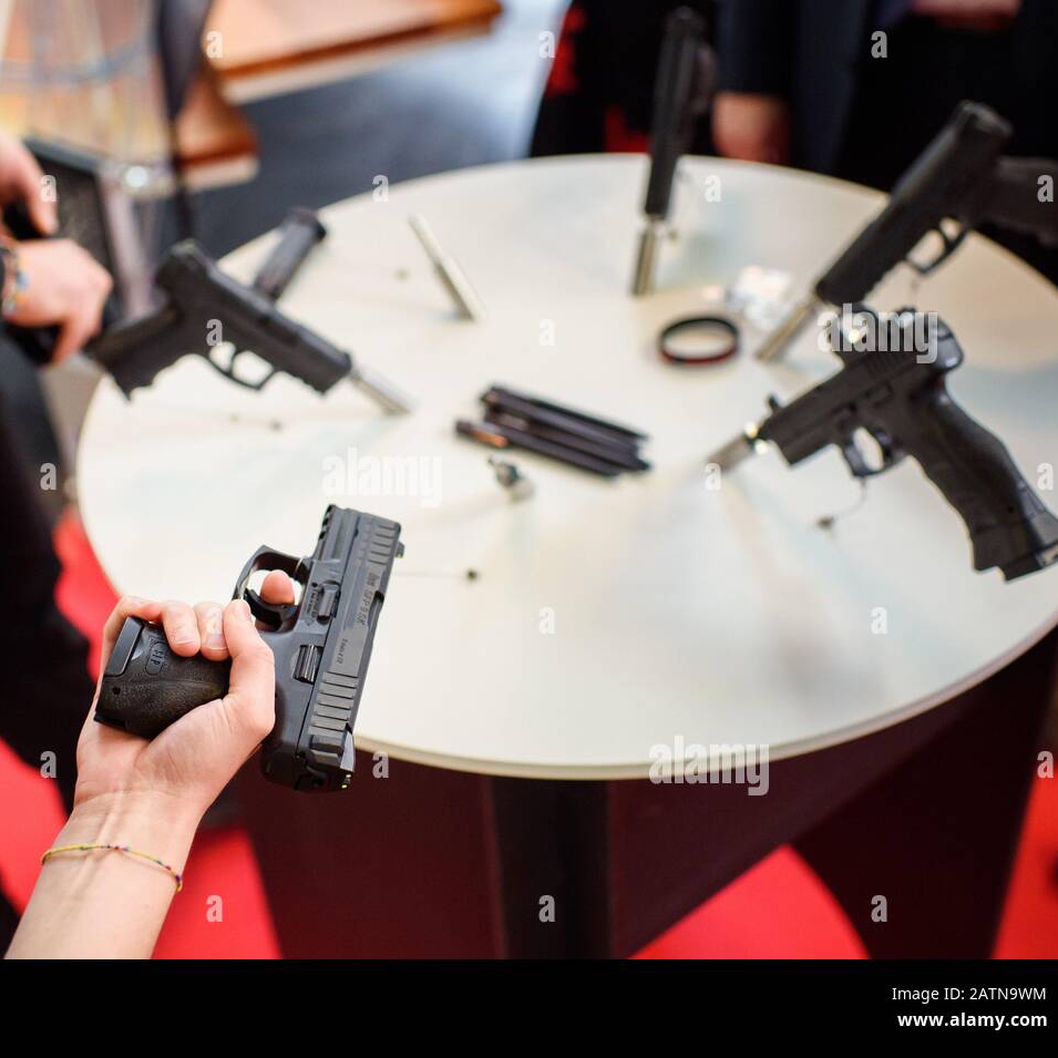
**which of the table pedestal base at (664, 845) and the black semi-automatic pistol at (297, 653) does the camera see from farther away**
table pedestal base

